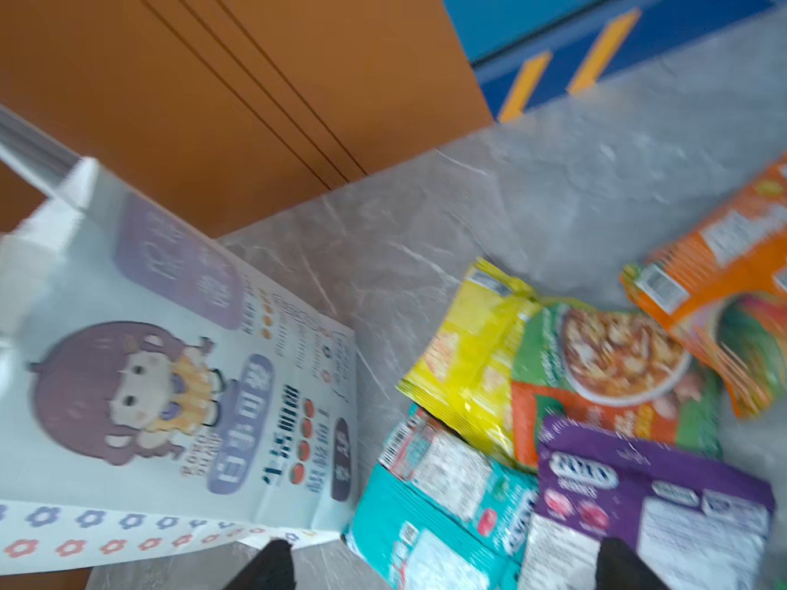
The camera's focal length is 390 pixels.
For horizontal alignment with the stationary gripper, must the bagged purple packet located at (635, 490) be moved to the left? (Y/N)
Y.

Can you tell me whether the bagged teal packet located at (453, 579) is more than 400 millimeters from the gripper's fingertips in a straight line? (Y/N)
N.

The bagged teal packet located at (453, 579) remains still. In the picture, must the bagged purple packet located at (635, 490) travel down or up to get to it?
Down.

